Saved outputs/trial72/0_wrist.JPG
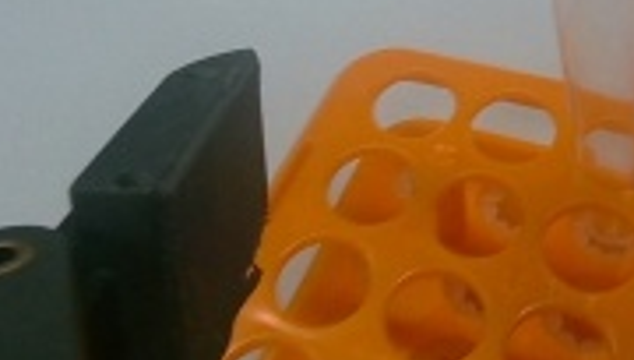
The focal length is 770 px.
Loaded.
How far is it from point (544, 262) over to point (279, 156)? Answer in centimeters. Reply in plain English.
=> ~10.7 cm
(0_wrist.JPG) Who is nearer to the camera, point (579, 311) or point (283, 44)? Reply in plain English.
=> Should be point (579, 311).
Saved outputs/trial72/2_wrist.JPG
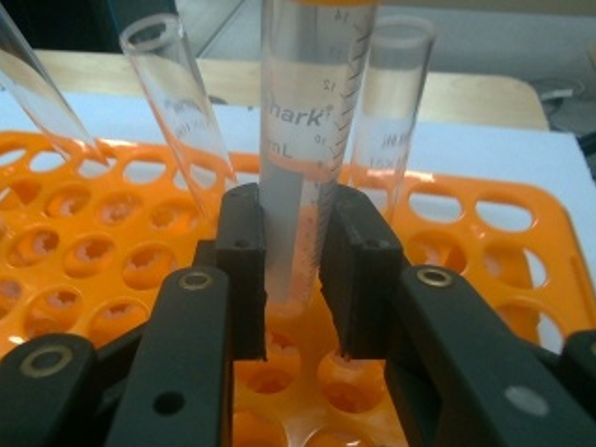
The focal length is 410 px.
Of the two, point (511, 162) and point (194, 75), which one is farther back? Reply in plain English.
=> I'd go with point (511, 162).
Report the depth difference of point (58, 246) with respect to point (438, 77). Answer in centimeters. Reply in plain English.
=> -20.4 cm.
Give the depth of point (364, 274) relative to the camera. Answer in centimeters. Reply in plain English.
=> 7.7 cm from the camera.
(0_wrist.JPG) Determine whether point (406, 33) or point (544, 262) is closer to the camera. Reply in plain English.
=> I'd say point (544, 262).
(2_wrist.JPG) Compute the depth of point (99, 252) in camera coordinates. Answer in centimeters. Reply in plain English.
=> Its depth is about 13.7 cm.
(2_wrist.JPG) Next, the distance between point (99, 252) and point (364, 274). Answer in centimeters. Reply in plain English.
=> My estimate is 10.2 cm.
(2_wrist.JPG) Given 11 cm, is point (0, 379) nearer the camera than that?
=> yes
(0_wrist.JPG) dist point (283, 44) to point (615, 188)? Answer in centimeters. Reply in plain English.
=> Roughly 14.0 cm.
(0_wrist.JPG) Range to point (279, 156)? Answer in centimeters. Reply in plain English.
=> It's about 22.9 cm away.
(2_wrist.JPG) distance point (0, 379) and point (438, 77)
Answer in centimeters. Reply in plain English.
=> Just about 35.4 cm.
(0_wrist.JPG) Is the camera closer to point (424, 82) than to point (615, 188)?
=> no
